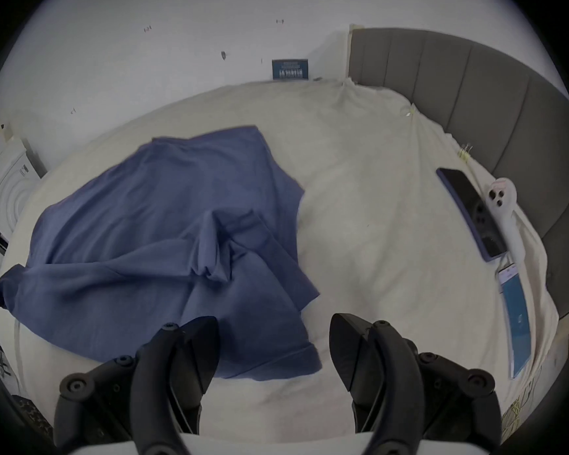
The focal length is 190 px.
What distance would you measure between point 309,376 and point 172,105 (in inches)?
37.66

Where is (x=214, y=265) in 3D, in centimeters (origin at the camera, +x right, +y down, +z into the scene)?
(-6.8, 3.7, 17.2)

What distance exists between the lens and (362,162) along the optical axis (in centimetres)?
23.0

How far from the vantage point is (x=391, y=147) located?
255mm

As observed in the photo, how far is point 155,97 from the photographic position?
646 millimetres

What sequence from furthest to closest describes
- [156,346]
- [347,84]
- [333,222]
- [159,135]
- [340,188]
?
[347,84], [159,135], [340,188], [333,222], [156,346]

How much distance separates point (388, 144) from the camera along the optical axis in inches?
10.28

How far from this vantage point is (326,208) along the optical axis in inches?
7.35

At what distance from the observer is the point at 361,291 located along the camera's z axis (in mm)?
137

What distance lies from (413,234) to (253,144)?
9.19 inches

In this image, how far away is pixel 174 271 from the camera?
7.14 inches

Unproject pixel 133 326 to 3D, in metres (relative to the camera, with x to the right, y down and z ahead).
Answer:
(-0.173, 0.112, 0.147)

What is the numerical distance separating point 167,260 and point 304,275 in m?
0.155

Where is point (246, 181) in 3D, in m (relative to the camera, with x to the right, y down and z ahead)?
(-0.052, -0.065, 0.251)

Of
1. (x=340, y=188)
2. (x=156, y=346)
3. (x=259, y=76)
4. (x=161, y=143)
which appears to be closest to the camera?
(x=156, y=346)

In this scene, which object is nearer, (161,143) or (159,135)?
(161,143)

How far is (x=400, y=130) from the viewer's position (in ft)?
0.971

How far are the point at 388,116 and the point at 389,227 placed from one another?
1.112 feet

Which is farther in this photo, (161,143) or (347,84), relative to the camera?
(347,84)

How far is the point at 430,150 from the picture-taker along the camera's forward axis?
0.255m

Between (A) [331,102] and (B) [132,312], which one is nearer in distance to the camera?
(B) [132,312]

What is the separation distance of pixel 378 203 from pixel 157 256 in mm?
262

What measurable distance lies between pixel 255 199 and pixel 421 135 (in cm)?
35.8
